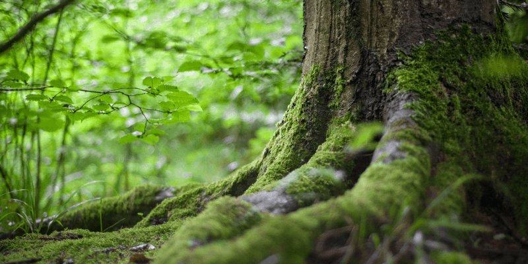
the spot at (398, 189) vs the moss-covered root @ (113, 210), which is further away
moss-covered root @ (113, 210)
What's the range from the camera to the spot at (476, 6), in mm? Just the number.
764
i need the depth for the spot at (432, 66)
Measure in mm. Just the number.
723
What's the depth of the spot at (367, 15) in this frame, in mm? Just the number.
797
